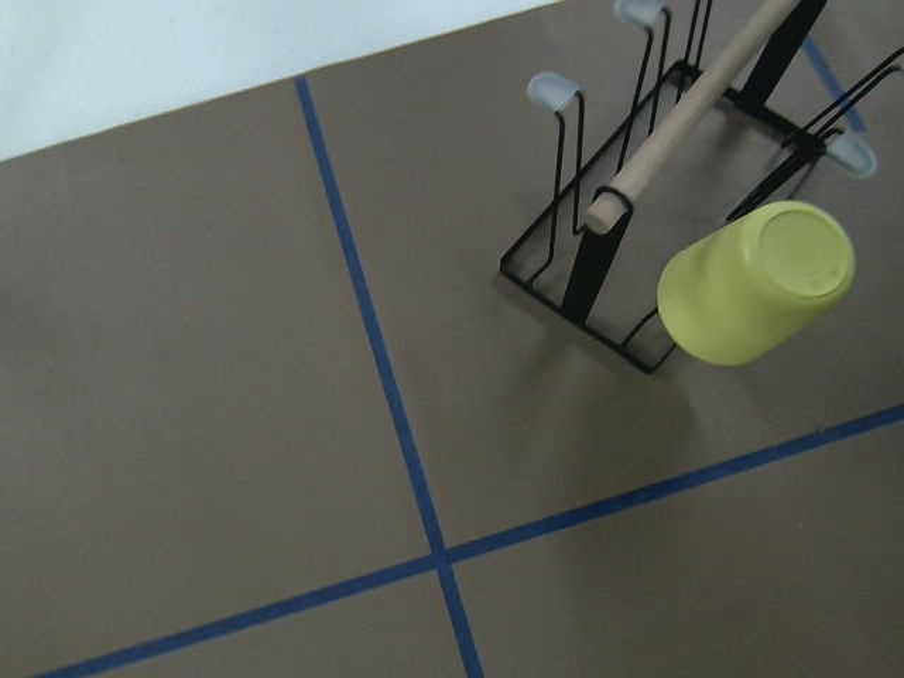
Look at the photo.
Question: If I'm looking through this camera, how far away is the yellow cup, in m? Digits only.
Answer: 0.311

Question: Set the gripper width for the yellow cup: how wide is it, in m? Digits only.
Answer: 0.064

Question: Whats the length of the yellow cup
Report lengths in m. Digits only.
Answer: 0.098

